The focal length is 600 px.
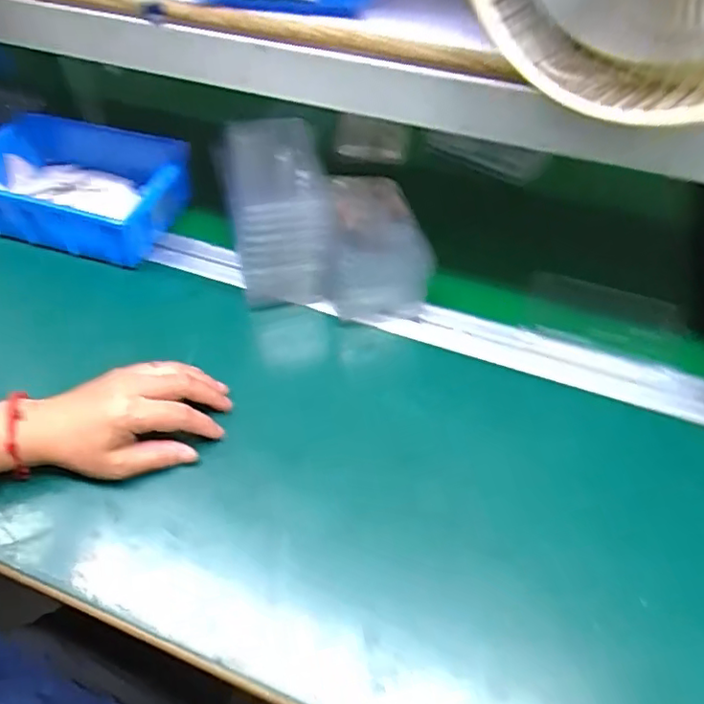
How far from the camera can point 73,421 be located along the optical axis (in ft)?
1.35

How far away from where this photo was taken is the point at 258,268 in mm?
500

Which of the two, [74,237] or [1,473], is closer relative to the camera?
[1,473]

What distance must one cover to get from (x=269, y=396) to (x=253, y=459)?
0.06 m

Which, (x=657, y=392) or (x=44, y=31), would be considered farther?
(x=657, y=392)

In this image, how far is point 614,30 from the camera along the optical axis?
316mm

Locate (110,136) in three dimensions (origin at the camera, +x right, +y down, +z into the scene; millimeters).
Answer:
(-252, -224, 605)

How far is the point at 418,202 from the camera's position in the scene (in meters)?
0.70

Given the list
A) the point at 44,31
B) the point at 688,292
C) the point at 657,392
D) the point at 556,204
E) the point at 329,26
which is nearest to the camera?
the point at 329,26

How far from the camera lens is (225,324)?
0.54 m

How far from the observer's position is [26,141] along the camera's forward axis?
62.6cm

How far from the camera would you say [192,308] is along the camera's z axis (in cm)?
54.9

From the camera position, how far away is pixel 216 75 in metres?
0.43

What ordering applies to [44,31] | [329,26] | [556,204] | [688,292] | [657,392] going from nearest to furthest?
[329,26], [44,31], [657,392], [688,292], [556,204]

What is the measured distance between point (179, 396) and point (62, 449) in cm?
9.1

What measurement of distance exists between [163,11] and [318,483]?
0.36m

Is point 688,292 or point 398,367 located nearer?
point 398,367

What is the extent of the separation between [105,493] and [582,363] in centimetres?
40.3

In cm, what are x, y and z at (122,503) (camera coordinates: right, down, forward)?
(-17.7, 11.7, 44.4)

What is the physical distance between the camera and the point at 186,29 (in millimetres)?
414

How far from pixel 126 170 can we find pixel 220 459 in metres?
0.36

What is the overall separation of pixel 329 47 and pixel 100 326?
0.32 meters

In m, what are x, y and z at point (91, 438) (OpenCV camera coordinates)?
(-0.186, 0.061, 0.408)
